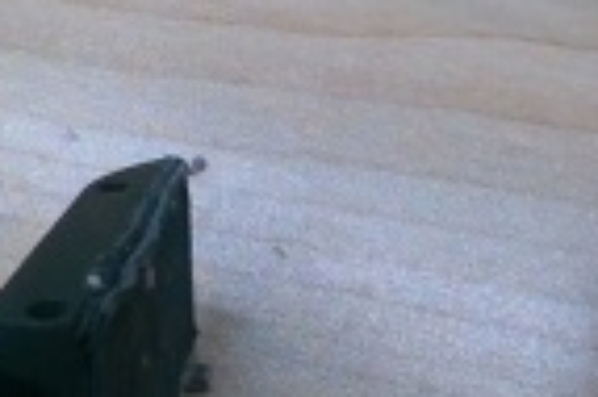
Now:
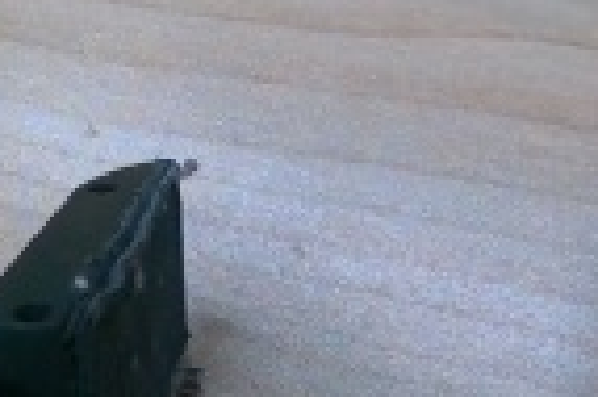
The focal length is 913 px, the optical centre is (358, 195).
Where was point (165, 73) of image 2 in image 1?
[144, 76]
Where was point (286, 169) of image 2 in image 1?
[267, 171]
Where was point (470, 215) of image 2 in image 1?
[451, 215]
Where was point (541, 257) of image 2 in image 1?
[522, 255]
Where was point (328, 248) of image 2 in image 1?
[309, 250]
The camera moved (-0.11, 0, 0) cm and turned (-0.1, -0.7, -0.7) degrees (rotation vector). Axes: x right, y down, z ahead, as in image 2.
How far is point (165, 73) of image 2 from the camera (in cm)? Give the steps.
Same point in image 1: (144, 76)
Lens distortion: small
With the camera's turn undone = (144, 76) rotated by (0.1, 0.7, 0.7) degrees = (157, 72)
Parallax in x = 157 - 165 = -8 px, too small to triangulate
Estimated depth ≈ 13.0 cm
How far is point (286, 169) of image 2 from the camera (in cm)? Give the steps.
Same point in image 1: (267, 171)
Lens distortion: small
With the camera's turn undone = (267, 171) rotated by (0.1, 0.7, 0.7) degrees = (279, 168)
Parallax in x = 279 - 286 = -7 px, too small to triangulate
Estimated depth ≈ 12.2 cm
